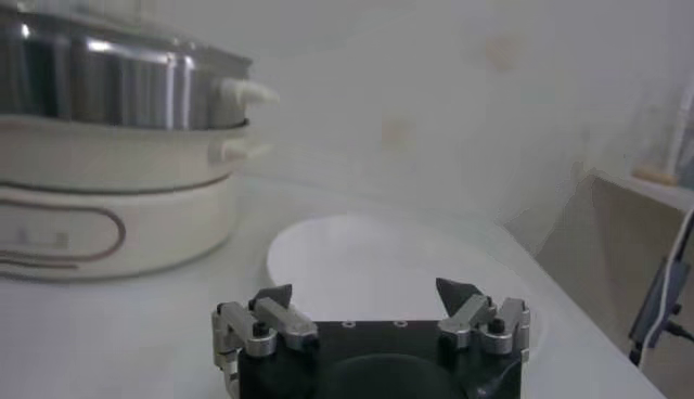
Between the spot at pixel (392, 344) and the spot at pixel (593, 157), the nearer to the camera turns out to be the spot at pixel (392, 344).
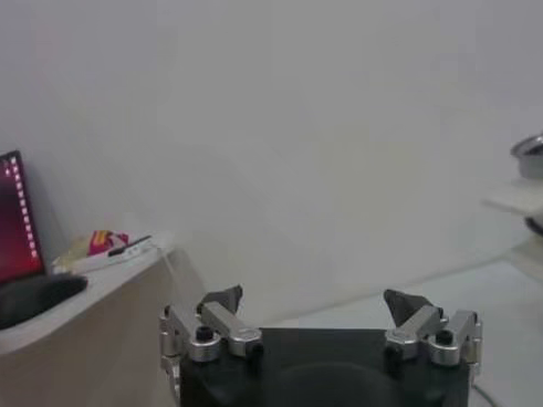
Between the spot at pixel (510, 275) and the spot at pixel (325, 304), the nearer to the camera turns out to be the spot at pixel (510, 275).
